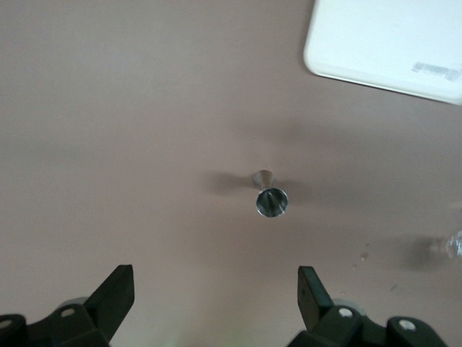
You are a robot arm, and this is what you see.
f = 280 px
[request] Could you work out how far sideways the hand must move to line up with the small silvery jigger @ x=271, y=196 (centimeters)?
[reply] Right: 6.5 cm
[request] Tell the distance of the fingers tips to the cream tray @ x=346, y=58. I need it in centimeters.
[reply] ~43.9 cm
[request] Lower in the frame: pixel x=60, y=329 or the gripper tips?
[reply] Pixel x=60, y=329
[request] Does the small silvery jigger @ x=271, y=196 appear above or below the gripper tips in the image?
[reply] Above
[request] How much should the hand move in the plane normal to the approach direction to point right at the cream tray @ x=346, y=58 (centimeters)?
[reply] Right: 19.8 cm, up: 23.1 cm
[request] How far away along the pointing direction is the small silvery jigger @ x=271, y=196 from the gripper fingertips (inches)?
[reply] ~9.7 in
